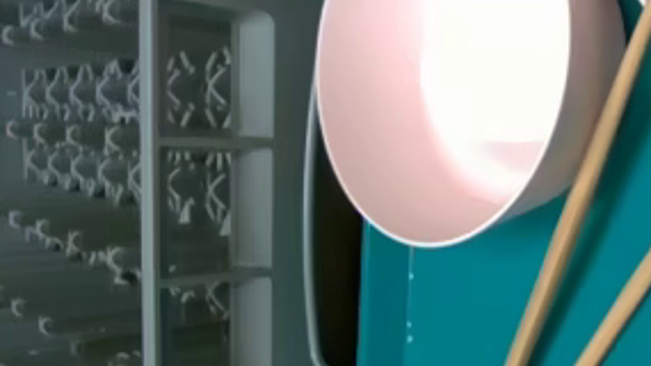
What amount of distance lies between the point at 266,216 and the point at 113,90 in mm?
244

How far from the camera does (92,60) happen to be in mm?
577

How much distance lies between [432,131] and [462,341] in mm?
85

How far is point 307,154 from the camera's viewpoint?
0.315m

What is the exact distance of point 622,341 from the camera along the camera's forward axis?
0.229 m

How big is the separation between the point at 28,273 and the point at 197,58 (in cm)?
34.9

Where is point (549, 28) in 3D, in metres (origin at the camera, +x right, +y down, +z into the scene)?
(0.075, -0.052, 0.243)

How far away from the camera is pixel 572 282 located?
246mm

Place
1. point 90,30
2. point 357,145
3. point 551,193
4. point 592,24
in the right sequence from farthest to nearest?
point 90,30
point 357,145
point 551,193
point 592,24

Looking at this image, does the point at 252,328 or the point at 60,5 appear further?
the point at 60,5

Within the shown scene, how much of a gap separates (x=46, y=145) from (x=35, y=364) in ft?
0.628

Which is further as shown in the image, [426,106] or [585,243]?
[426,106]

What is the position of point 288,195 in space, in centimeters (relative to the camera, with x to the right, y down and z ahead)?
(-1.3, 0.6, 31.3)

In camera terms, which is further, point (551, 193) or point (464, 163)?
point (464, 163)

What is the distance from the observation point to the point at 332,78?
0.938 feet

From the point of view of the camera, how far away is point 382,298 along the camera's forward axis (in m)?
0.319

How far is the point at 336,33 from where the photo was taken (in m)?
0.284

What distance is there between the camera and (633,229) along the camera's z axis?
0.743ft

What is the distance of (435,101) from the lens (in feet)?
0.947

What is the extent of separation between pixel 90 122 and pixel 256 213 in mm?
288

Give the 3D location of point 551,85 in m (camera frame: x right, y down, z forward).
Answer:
(0.076, -0.033, 0.244)

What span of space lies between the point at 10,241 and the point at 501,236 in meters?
0.524

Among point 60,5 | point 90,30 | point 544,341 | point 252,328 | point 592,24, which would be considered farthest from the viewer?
point 60,5
